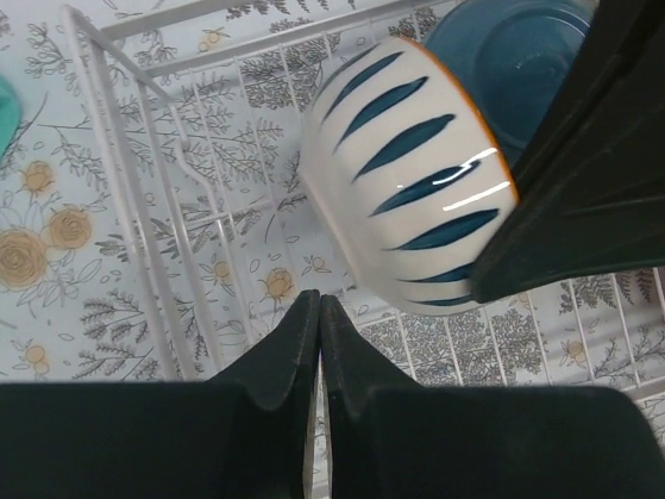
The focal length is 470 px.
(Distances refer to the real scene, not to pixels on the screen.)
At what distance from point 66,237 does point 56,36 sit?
130 mm

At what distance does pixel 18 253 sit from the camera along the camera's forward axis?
0.303 metres

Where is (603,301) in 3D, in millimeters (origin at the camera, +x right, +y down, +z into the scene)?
(190, 37, 327)

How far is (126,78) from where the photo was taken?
299 millimetres

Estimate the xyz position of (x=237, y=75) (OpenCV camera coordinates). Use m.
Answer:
(-0.062, -0.114, 0.303)

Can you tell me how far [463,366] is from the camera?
0.325 meters

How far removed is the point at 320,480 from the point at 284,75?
259 millimetres

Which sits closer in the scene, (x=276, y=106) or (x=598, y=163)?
(x=598, y=163)

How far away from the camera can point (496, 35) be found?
219mm

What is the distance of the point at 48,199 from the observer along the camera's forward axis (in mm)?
302

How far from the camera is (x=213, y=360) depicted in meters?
0.316

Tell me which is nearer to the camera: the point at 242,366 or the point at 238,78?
the point at 242,366

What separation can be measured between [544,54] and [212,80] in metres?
0.198

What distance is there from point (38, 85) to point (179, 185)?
0.111 m

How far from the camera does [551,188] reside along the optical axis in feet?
0.428

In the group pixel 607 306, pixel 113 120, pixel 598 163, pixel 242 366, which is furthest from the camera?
pixel 607 306

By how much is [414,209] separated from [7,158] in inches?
11.41

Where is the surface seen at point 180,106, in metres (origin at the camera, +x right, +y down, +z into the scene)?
(-0.100, -0.093, 0.302)

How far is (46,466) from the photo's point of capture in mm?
30

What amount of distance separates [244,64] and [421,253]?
218 millimetres

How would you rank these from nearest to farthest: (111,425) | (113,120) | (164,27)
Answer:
(111,425), (113,120), (164,27)

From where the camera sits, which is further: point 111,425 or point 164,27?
point 164,27

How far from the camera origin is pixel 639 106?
0.117m
